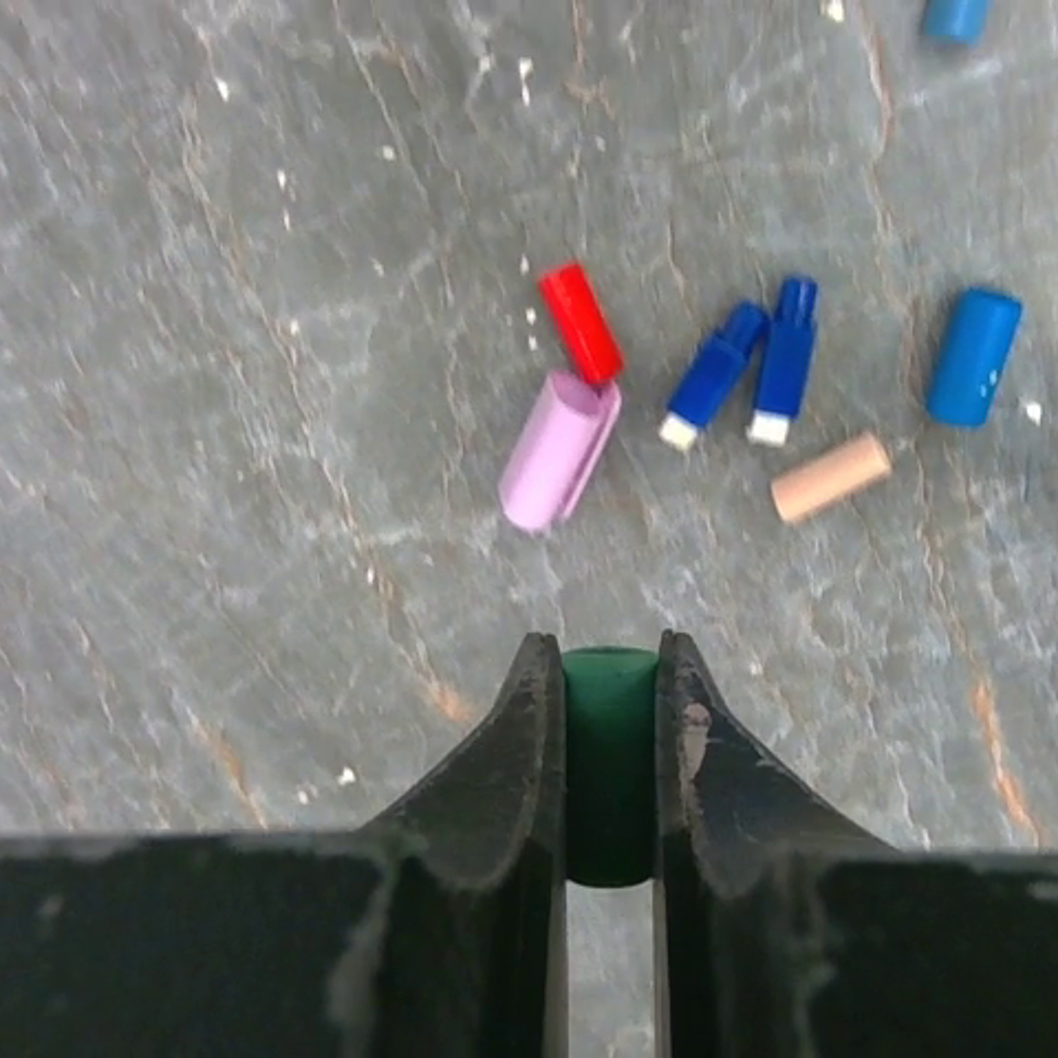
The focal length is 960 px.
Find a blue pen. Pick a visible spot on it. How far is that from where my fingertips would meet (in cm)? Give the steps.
Where the fingertips would meet: pixel (617, 651), depth ~ 14.9 cm
Blue pen: pixel (792, 325), depth ~ 23.3 cm
Ahead = object depth - fingertip depth = 23.3 - 14.9 = 8.4 cm
Right of the fingertips ~ 4.2 cm
Down from the fingertips ~ -6.9 cm
Total distance = sqrt(ahead**2 + right**2 + down**2) = sqrt(8.4**2 + 4.2**2 + (-6.9)**2) = 11.7 cm
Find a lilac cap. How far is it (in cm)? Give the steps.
Location: (571, 417)
Edge pixels: (521, 528), (588, 386)
Apparent size = sqrt((588 - 521)**2 + (528 - 386)**2) = 157 px
True size ~ 4.2 cm
Depth = focal length * true size / apparent size = 960 * 4.2 / 157 = 25.7 cm
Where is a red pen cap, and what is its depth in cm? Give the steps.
Location: (565, 292)
Edge pixels: (556, 269), (607, 379)
Apparent size = sqrt((607 - 556)**2 + (379 - 269)**2) = 121 px
True size ~ 3.1 cm
Depth = focal length * true size / apparent size = 960 * 3.1 / 121 = 24.6 cm
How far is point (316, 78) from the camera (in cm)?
24.5
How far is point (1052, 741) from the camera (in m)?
0.275
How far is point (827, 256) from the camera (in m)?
0.235
